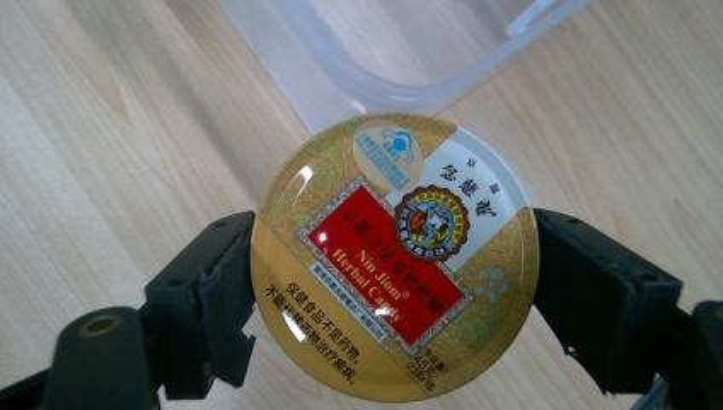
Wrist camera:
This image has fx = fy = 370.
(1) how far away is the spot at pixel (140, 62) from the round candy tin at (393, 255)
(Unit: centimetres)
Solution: 21.1 centimetres
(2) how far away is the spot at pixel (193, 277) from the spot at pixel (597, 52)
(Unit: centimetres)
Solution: 33.7 centimetres
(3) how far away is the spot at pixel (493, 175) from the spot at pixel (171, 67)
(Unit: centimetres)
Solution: 20.9 centimetres
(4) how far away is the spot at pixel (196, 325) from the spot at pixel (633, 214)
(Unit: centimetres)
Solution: 30.8 centimetres
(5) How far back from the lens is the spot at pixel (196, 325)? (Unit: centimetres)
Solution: 6.4 centimetres
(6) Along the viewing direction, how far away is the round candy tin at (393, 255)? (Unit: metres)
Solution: 0.082 metres
